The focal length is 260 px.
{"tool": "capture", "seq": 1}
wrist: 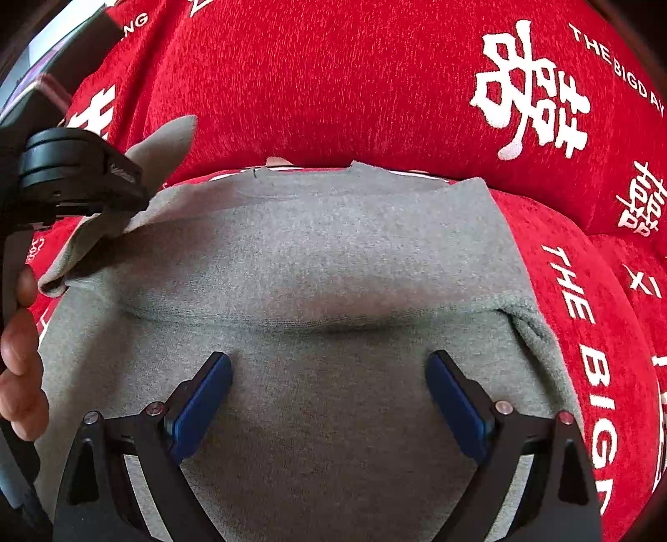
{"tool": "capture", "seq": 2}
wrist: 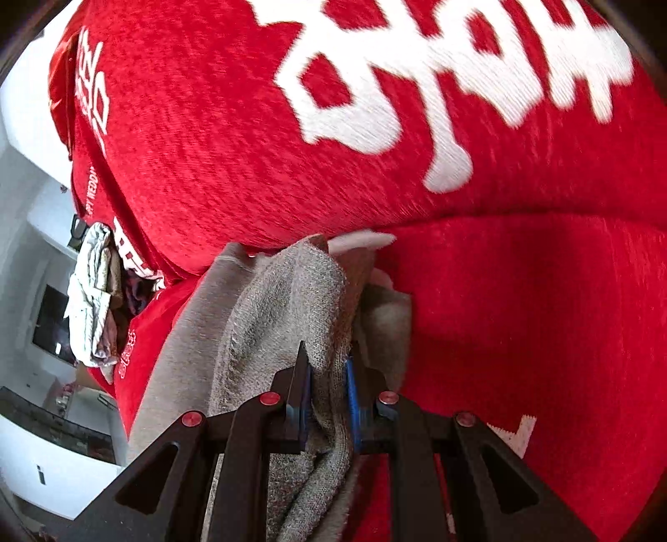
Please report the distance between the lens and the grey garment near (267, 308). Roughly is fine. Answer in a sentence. Along the camera's viewing axis, the grey garment near (267, 308) is 14 cm out.
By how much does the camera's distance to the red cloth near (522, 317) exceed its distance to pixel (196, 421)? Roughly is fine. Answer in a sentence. The depth offset of the red cloth near (522, 317) relative to pixel (196, 421) is 4 cm.
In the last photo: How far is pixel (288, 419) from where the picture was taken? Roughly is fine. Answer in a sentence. The z-distance from the camera to pixel (288, 419) is 7 cm.
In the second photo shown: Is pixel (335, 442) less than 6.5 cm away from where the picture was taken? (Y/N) N
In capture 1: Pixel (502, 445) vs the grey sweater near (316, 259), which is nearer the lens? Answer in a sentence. Depth-wise, of pixel (502, 445) and the grey sweater near (316, 259), the nearer is pixel (502, 445).
